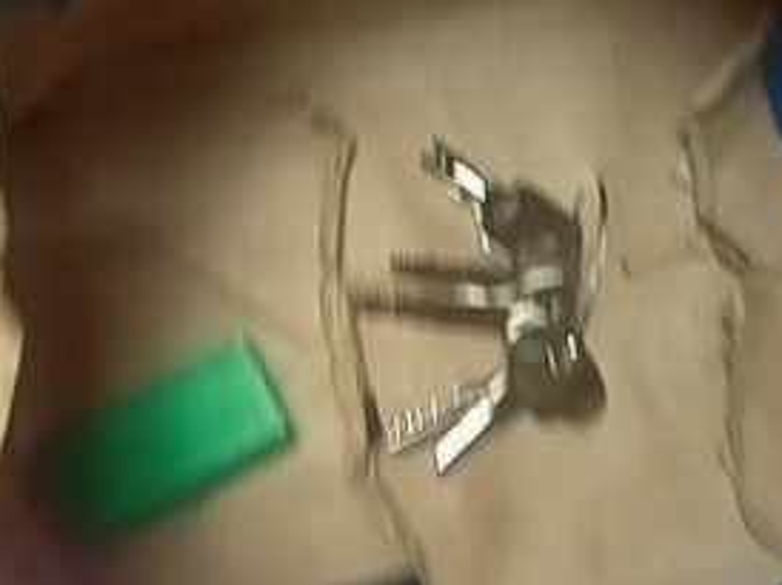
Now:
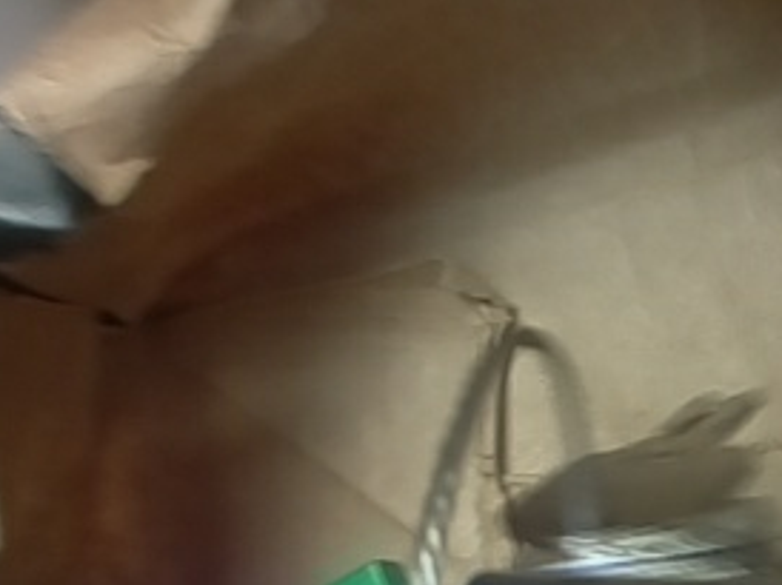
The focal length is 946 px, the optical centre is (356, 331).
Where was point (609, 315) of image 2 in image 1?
[429, 149]
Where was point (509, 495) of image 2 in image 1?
[347, 293]
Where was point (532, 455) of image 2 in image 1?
[364, 261]
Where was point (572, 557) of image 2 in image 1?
[392, 336]
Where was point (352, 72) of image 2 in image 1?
out of view
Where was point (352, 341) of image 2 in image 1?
[213, 154]
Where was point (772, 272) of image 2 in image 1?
[552, 126]
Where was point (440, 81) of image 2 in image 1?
out of view
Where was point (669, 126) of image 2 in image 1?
[486, 5]
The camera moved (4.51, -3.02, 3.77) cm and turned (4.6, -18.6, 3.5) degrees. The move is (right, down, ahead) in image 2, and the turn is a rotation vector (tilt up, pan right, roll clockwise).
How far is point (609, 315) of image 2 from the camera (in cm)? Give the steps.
In image 1: (429, 149)
Lens distortion: small
Corrected for the turn = (429, 149) rotated by (-4.6, 18.6, -3.5) degrees = (744, 202)
Disparity in x = 744 − 609 = 135 px
Pixels from centre = 744 − 356 = 388 px
Depth = (focal length × move right − pixels from centre × move ahead) ÷ disparity = (946 × 4.51 − 388 × 3.77) ÷ 135 = (4266.46 − 1462.76) ÷ 135 = 2803.7 ÷ 135 = 20.8 cm
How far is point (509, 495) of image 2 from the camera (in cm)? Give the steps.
In image 1: (347, 293)
Lens distortion: small
Corrected for the turn = (347, 293) rotated by (-4.6, 18.6, -3.5) degrees = (664, 360)
Disparity in x = 664 − 509 = 155 px
Pixels from centre = 664 − 356 = 308 px
Depth = (focal length × move right − pixels from centre × move ahead) ÷ disparity = (946 × 4.51 − 308 × 3.77) ÷ 155 = (4266.46 − 1161.16) ÷ 155 = 3105.3 ÷ 155 = 20.0 cm
